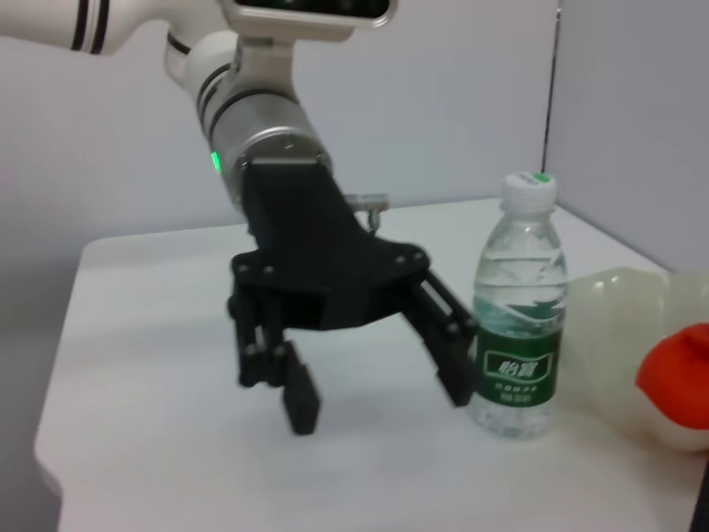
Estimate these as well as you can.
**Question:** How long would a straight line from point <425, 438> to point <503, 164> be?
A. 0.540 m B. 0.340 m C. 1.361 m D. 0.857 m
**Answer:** A. 0.540 m

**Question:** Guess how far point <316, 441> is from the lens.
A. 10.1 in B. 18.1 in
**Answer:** B. 18.1 in

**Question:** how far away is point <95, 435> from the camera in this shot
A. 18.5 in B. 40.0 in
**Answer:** A. 18.5 in

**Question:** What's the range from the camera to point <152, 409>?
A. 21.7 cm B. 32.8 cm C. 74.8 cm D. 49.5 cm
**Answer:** D. 49.5 cm

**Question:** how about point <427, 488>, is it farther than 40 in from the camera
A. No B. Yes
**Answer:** A. No

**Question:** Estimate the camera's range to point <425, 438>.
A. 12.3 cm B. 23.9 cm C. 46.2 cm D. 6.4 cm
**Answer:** C. 46.2 cm

